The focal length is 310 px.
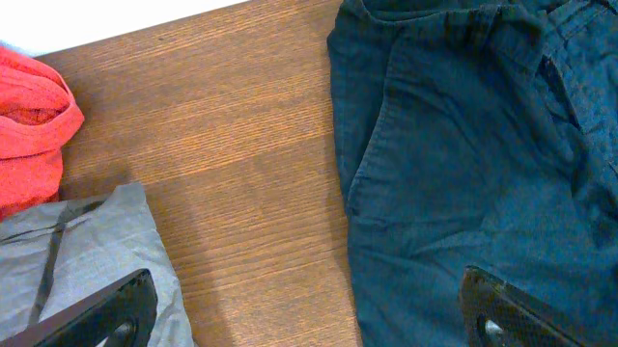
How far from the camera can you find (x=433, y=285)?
0.247 m

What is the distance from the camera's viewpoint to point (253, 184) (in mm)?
279

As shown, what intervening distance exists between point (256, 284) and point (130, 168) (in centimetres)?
15.3

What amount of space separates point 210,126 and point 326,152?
10.9 centimetres

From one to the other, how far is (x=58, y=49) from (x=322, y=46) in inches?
9.76

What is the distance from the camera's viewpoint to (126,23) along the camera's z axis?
0.285 metres

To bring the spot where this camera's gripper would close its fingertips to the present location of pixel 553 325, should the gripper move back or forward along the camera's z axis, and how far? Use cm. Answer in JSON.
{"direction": "back", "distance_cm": 3.4}

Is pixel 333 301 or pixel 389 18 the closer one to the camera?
pixel 333 301

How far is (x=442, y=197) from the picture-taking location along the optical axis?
10.49 inches

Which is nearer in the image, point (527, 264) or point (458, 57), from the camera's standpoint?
point (527, 264)

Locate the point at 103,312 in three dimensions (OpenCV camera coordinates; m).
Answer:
(-0.048, 0.032, 0.072)

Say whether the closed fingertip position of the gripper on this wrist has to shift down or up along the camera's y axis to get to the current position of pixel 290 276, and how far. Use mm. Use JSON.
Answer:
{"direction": "down", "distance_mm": 54}

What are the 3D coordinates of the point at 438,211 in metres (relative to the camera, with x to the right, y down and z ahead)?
(0.109, 0.031, 0.264)

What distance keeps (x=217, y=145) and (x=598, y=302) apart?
337mm

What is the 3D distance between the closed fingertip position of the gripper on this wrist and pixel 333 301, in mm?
188

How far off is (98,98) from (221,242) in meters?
0.176

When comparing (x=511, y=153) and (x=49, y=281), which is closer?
(x=49, y=281)

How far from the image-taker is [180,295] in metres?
0.248

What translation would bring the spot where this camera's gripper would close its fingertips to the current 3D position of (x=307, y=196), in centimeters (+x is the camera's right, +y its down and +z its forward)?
(-0.1, -1.5, 18.2)

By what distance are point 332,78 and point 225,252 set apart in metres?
0.182

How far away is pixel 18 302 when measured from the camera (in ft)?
0.747

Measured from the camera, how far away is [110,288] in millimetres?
78

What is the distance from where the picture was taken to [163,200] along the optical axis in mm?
276

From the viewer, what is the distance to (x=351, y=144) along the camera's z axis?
0.906 feet

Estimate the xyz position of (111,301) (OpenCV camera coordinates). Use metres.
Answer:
(-0.048, 0.030, 0.075)
